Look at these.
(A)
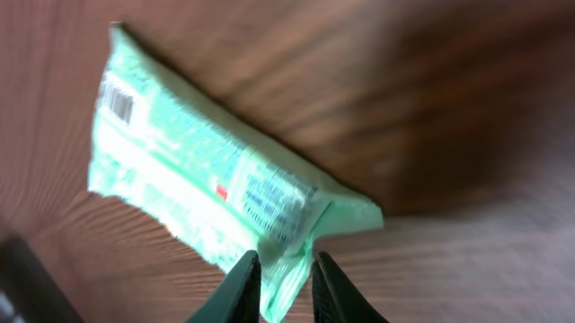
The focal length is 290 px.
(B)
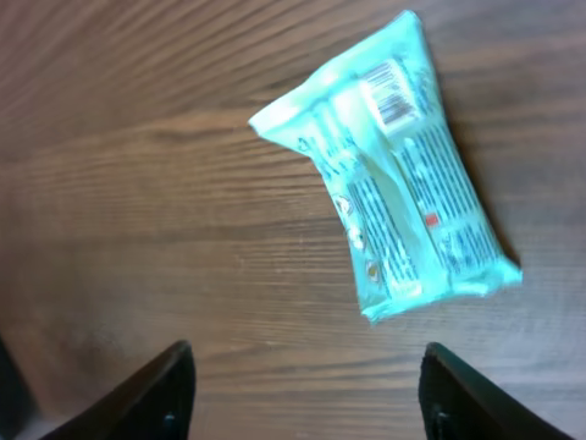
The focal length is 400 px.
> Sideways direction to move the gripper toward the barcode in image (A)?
Left
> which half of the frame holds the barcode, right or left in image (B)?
Right
